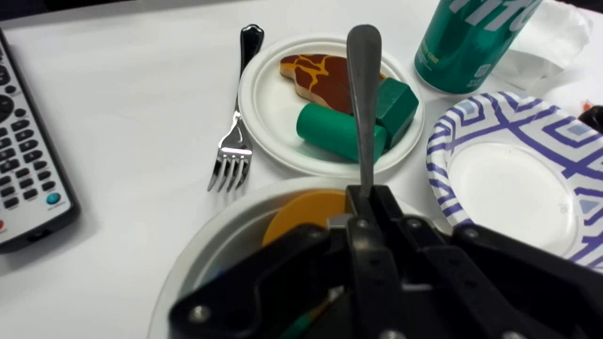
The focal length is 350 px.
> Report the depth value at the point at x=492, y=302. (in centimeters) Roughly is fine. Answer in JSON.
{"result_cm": 8}
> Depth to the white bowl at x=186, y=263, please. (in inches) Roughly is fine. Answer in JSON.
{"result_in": 8}
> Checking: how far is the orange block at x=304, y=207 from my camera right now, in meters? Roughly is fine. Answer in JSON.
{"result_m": 0.21}
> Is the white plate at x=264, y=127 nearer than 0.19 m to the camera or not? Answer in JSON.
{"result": false}
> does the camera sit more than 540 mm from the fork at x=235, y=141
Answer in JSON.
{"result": false}
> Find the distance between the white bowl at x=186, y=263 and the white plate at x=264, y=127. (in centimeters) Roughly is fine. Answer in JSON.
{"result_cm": 11}
